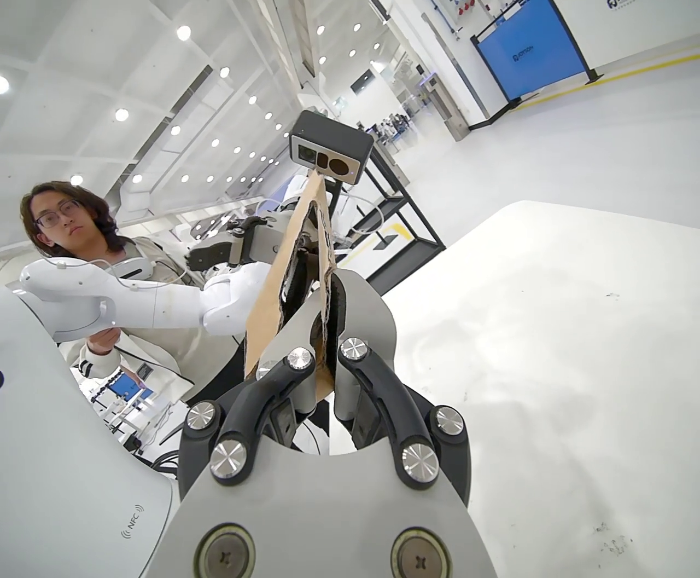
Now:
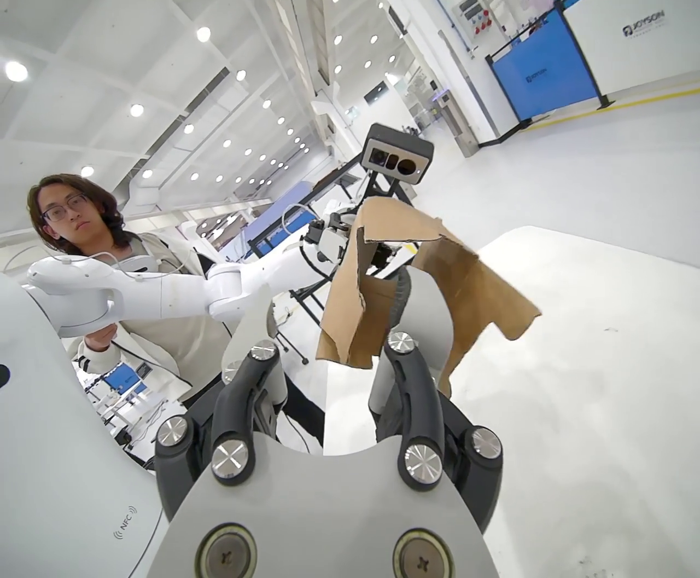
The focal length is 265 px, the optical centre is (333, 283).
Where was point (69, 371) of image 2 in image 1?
[68, 377]
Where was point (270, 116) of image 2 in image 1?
[257, 112]
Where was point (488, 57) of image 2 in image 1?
[473, 37]
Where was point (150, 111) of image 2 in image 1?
[135, 115]
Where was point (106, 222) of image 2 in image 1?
[100, 227]
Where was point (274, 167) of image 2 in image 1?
[265, 164]
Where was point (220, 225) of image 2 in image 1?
[214, 226]
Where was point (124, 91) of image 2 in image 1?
[107, 97]
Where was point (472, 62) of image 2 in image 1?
[457, 44]
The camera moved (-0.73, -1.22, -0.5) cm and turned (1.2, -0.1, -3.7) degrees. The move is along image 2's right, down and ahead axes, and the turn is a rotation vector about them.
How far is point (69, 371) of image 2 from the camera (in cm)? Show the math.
Match in image 1: (68, 377)
Lens distortion: small
Corrected for the turn = (68, 377) rotated by (-1.2, 0.1, 3.7) degrees = (61, 366)
Disparity in x = 61 - 69 = -8 px, too small to triangulate
Depth by eye ≈ 33.3 cm
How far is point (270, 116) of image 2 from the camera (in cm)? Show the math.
Match in image 1: (257, 112)
Lens distortion: small
Corrected for the turn = (257, 112) rotated by (-1.2, 0.1, 3.7) degrees = (269, 115)
Disparity in x = 269 - 270 = -1 px, too small to triangulate
Depth by eye ≈ 524.3 cm
